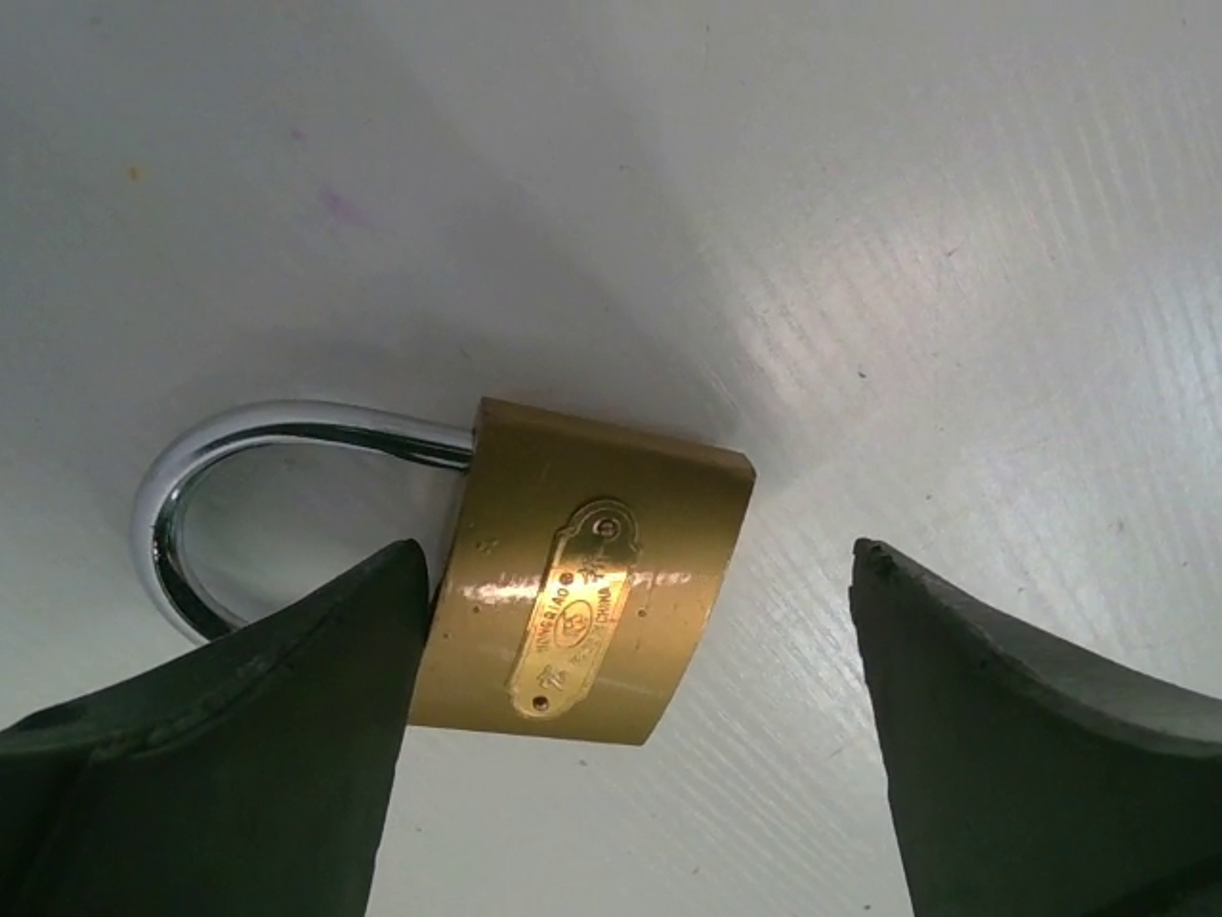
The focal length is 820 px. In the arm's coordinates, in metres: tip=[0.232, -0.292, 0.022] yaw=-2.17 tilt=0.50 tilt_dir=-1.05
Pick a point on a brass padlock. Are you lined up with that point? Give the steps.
Brass padlock: at (600, 514)
Where the gripper would land: (638, 558)
Gap right in the picture ≈ -0.007 m
Gap up in the picture ≈ 0.011 m
Picture right, in the arm's axes = (cos(yaw), sin(yaw)) = (cos(-2.17), sin(-2.17)) = (-0.564, -0.826)
Picture up, in the arm's axes = (-sin(yaw), cos(yaw)) = (0.826, -0.564)
Move = gap right × picture right + gap up × picture up = -0.007 × (-0.564, -0.826) + 0.011 × (0.826, -0.564) = (0.013, 0.000) m
Target = tip + move = (0.232, -0.292) + (0.013, 0.000) = (0.245, -0.292) m
Length of the move = √(0.013² + 0.000²) = 0.013 m
Lined up (within 0.02 m)? 0.013 < 0.02, so yes
